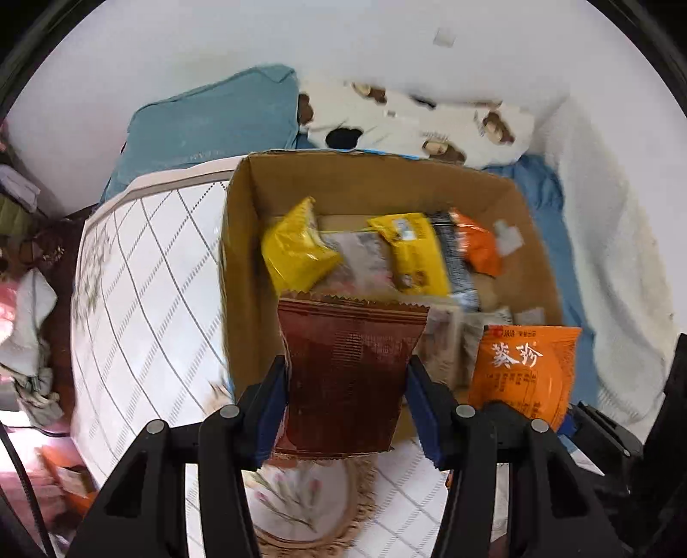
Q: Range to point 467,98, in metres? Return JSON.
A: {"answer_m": 0.823}
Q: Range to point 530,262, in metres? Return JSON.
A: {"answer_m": 0.269}
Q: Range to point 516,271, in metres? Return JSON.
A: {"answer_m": 0.293}
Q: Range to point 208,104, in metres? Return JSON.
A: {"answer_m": 0.673}
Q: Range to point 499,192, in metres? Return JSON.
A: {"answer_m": 0.292}
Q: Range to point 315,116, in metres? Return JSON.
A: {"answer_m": 0.742}
